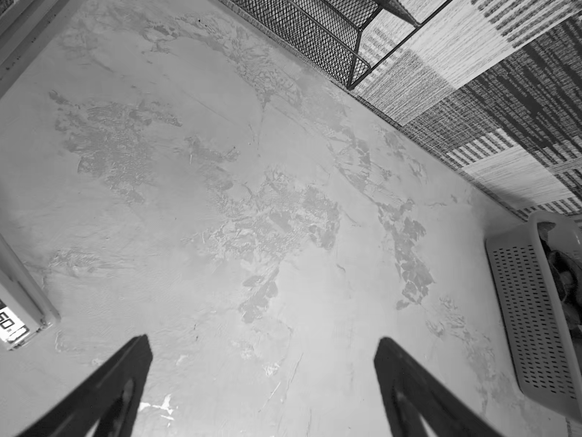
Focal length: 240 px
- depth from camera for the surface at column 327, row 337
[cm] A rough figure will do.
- About 34 centimeters
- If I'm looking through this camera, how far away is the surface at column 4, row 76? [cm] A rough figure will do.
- About 21 centimeters
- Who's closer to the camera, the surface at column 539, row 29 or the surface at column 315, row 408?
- The surface at column 315, row 408
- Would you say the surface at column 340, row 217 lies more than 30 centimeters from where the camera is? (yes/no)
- Yes
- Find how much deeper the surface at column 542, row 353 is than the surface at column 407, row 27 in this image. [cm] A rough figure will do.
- About 11 centimeters
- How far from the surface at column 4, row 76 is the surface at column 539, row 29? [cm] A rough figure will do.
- About 69 centimeters
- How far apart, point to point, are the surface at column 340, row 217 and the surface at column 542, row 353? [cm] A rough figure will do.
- About 46 centimeters
